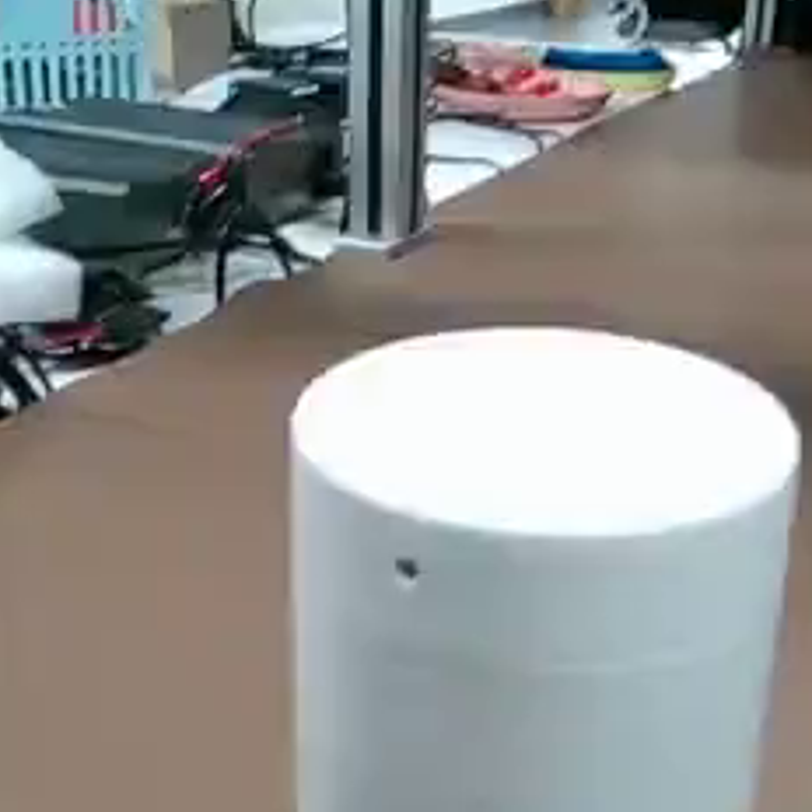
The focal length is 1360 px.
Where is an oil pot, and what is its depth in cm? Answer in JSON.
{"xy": [540, 754], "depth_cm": 14.5}
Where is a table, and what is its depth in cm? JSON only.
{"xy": [124, 582], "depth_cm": 48.0}
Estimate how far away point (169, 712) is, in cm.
40.8
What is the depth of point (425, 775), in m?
0.150
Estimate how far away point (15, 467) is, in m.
0.567
